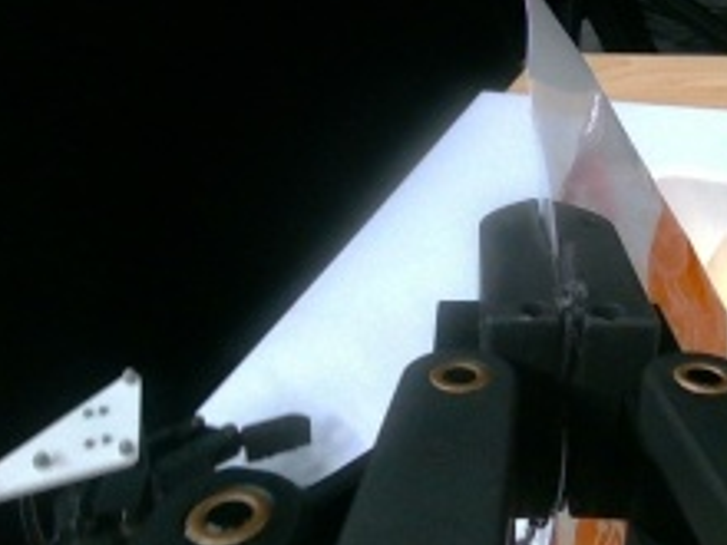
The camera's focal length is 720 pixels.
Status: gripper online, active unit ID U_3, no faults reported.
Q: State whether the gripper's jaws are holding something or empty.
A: The jaws are closed on a thin, partly clear sheet of plastic-like material.
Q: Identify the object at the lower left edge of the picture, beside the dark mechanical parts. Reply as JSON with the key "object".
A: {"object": "white triangular plate with small holes and screws"}
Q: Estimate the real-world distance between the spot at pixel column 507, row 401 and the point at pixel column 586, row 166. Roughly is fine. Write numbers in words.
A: Six centimetres
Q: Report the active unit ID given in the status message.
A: U_3
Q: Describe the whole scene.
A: A black gripper with brass-coloured rings at its joints is pinching a thin, shiny, partly clear item with orange areas. Behind it is a bright white surface with a wood-toned area at the upper right, while the left side of the picture is mostly black. Another dark mechanical part with a white plate is visible at the lower left.
